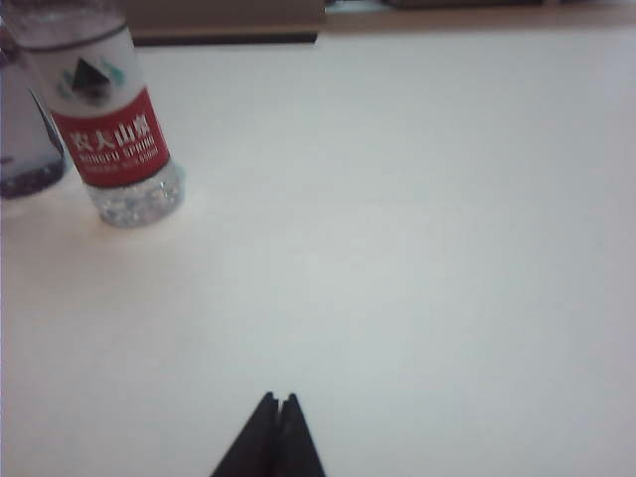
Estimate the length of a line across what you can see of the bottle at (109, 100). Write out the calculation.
Real span ≈ 5.9 cm
Endpoints: (53, 120), (146, 88)
Span in the image = √((146 - 53)² + (120 - 88)²) = 98 px
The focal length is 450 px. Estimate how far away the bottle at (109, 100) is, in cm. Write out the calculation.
Depth = focal length × real span / span in the image = 450 × 5.9 / 98 = 27.1 cm
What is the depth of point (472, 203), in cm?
32.0
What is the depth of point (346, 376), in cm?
22.5
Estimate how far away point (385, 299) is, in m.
0.260
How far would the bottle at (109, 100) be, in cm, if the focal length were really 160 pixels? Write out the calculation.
Depth = focal length × real span / span in the image = 160 × 5.9 / 98 = 9.6 cm
